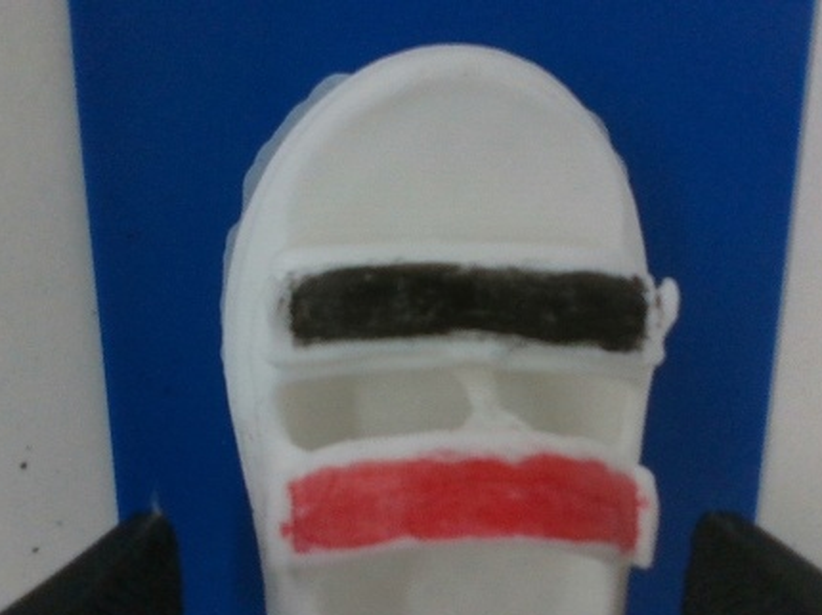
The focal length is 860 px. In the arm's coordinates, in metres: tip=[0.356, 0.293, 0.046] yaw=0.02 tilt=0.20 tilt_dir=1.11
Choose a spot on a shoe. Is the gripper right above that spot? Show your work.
Shoe: at (446, 413)
Where the gripper would land: (438, 572)
Offset right in the image: about 0.000 m
Offset up in the image: about 0.025 m
Image right, in the arm's axes = (cos(yaw), sin(yaw)) = (cos(0.02), sin(0.02)) = (1.000, 0.020)
Image up, in the arm's axes = (-sin(yaw), cos(yaw)) = (-0.020, 1.000)
Move = offset right * image right + offset up * image up = 0.000 * (1.000, 0.020) + 0.025 * (-0.020, 1.000) = (-0.001, 0.025) m
Goal = tip + move = (0.356, 0.293) + (-0.001, 0.025) = (0.355, 0.318) m
Distance to move = sqrt((-0.001)^2 + 0.025^2) = 0.025 m
Lined up (within 0.02 m)? 0.025 >= 0.02, so no
